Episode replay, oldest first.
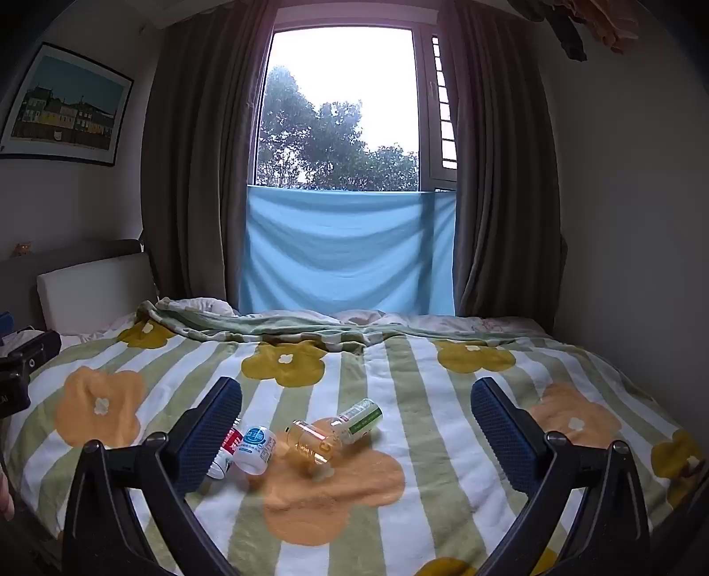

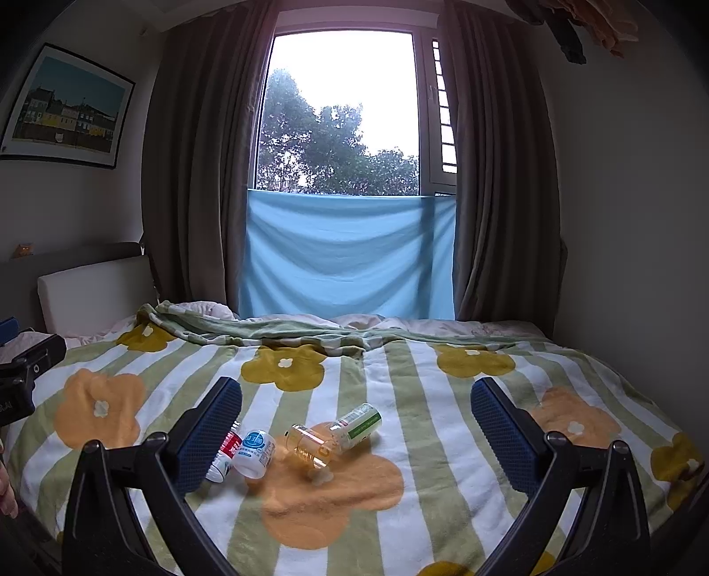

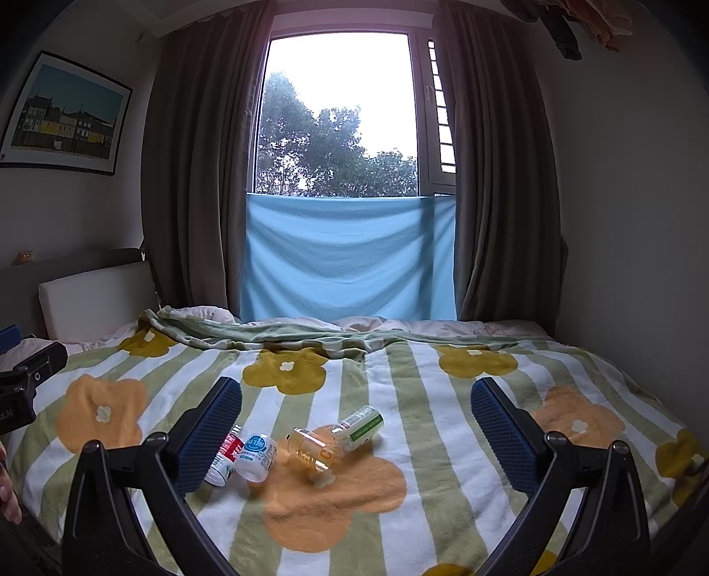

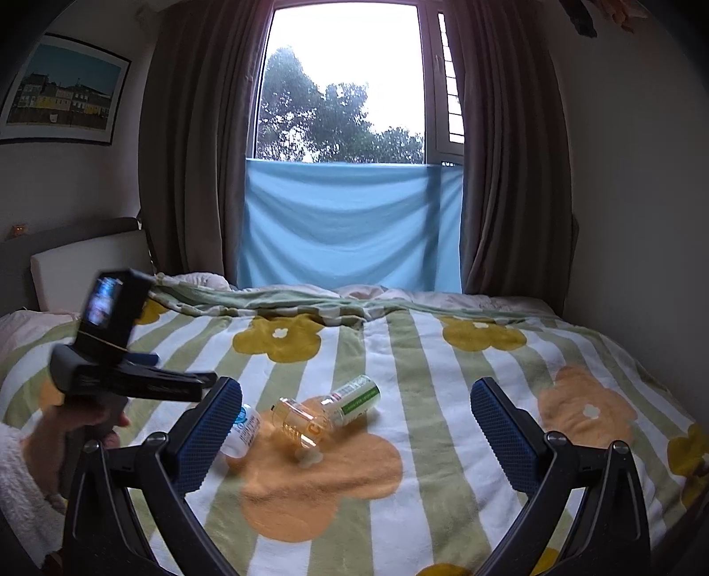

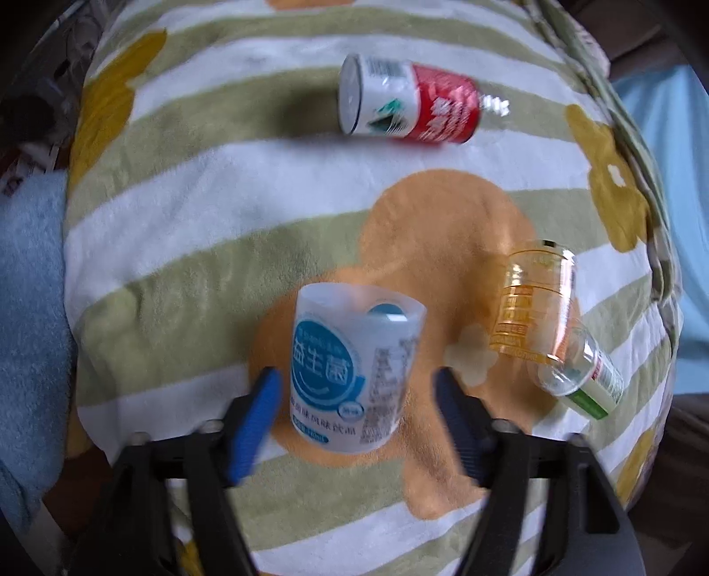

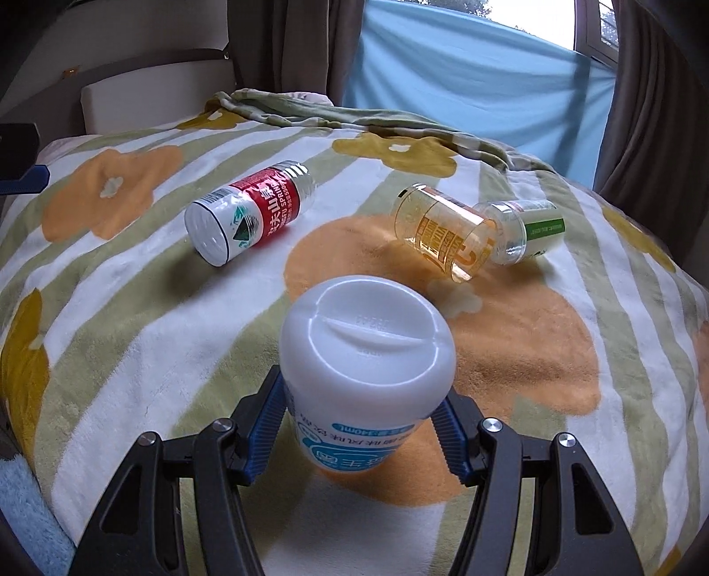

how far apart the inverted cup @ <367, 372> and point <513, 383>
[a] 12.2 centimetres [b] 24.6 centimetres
[a]
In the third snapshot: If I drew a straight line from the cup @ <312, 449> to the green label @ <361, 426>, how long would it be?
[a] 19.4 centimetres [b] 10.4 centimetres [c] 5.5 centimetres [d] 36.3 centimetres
[b]
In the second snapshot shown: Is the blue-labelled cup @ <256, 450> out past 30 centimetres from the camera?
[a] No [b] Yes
[b]
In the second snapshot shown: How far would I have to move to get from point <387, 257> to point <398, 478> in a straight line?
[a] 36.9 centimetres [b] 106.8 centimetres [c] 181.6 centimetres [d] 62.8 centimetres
[b]
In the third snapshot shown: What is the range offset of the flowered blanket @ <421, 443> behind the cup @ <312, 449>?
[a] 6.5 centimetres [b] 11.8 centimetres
[a]
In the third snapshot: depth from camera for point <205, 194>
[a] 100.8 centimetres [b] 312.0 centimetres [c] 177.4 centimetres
[a]
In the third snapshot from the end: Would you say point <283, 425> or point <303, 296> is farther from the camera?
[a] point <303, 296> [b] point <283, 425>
[a]
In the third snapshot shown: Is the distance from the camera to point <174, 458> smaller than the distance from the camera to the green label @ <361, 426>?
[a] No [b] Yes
[b]
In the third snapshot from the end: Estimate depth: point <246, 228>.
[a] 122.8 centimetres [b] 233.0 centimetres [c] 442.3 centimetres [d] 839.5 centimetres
[a]
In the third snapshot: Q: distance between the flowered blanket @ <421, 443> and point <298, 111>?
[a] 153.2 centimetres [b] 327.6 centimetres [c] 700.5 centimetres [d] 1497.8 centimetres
[a]
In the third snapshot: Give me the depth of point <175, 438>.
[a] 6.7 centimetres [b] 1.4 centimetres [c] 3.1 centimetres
[a]
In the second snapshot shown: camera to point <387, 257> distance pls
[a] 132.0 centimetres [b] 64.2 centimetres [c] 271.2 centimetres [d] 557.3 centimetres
[a]
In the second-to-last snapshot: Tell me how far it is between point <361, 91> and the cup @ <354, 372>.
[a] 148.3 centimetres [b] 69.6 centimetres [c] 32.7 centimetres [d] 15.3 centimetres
[d]
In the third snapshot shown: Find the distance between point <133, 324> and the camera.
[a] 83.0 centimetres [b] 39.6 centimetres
[a]
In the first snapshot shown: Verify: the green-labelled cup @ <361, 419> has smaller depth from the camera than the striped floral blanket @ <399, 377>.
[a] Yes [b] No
[a]
